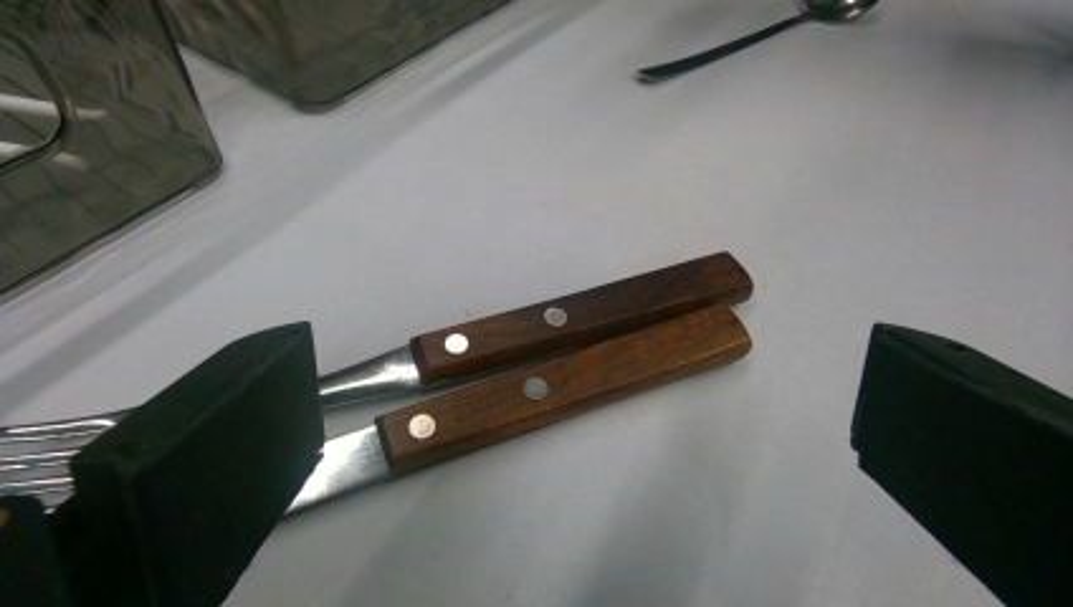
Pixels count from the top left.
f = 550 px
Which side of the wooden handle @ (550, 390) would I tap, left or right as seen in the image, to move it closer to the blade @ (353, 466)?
Right
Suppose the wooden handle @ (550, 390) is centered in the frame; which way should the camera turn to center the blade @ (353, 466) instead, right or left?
Left
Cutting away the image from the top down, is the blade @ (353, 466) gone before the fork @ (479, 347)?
No
